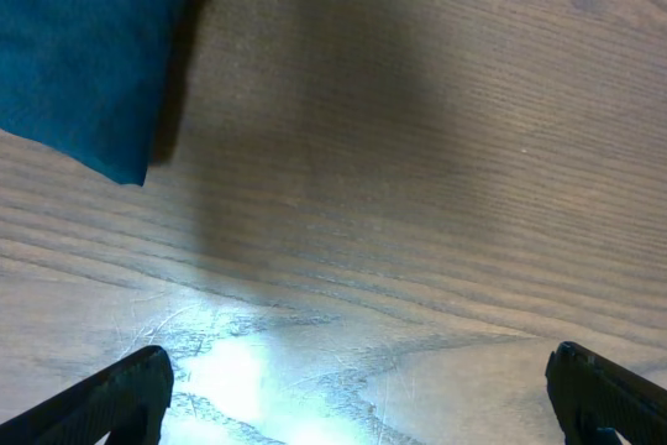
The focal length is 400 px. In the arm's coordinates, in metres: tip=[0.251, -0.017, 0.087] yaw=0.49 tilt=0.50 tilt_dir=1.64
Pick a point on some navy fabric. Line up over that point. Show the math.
Navy fabric: pixel (66, 57)
Spot straight below the gripper: (313, 292)
Error right in the image ~ -0.085 m
Error up in the image ~ 0.085 m
Image right, in the arm's axes = (cos(yaw), sin(yaw)) = (cos(0.49), sin(0.49)) = (0.882, 0.471)
Image up, in the arm's axes = (-sin(yaw), cos(yaw)) = (-0.471, 0.882)
Move = error right * image right + error up * image up = -0.085 * (0.882, 0.471) + 0.085 * (-0.471, 0.882) = (-0.115, 0.035) m
New position = tip + move = (0.251, -0.017) + (-0.115, 0.035) = (0.136, 0.018) m
Length of the move = sqrt((-0.115)**2 + 0.035**2) = 0.120 m
Lined up to begin with (within 0.02 m)? 0.120 >= 0.02, so no
